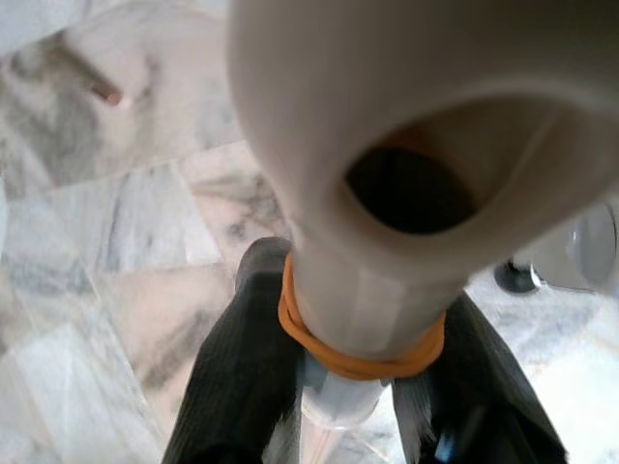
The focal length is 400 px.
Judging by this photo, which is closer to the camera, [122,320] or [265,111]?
[265,111]

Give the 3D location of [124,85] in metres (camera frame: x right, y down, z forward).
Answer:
(-0.383, -0.291, 0.791)

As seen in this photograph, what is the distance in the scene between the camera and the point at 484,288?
1.980 ft

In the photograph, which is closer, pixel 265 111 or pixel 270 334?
pixel 270 334

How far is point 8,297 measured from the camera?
3.098ft

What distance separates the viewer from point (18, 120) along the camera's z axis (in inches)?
34.55

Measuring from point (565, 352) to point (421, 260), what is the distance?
0.65 metres

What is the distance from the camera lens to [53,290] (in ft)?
2.95

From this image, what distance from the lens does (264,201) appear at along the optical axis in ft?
2.35

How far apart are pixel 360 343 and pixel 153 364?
893mm

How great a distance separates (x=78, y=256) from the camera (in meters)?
0.86

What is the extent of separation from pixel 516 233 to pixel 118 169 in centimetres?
87.4

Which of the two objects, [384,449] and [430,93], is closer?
[430,93]

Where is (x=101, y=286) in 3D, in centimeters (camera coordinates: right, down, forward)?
(-46.5, 12.3, 85.6)

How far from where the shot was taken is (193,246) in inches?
30.44

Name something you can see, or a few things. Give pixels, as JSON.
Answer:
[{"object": "orange band", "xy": [358, 358]}, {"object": "pale handle", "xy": [387, 174]}]

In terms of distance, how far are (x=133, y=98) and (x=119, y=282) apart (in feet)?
1.26

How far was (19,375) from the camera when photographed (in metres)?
0.96
